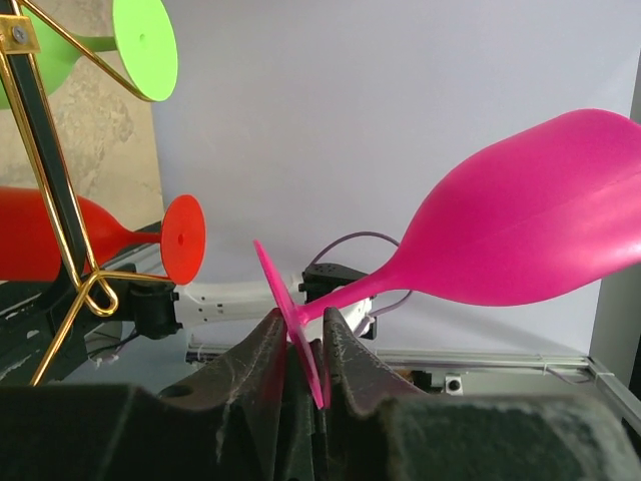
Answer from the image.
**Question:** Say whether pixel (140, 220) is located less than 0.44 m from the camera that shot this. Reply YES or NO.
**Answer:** NO

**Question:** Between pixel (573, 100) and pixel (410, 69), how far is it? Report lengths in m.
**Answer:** 0.305

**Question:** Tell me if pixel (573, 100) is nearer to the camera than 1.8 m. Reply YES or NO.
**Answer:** YES

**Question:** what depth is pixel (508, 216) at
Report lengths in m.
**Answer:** 0.158

